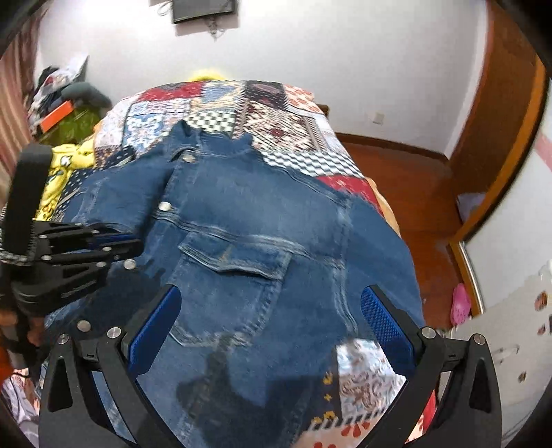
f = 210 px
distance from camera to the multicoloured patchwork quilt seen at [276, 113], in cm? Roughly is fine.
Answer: 54 centimetres
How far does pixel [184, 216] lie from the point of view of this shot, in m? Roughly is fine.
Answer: 0.28 metres
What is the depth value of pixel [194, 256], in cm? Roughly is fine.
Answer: 24 centimetres
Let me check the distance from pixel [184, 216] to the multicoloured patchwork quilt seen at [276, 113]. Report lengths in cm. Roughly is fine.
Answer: 43 centimetres
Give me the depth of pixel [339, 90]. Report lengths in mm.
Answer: 1170 millimetres
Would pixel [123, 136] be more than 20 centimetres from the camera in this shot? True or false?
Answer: true
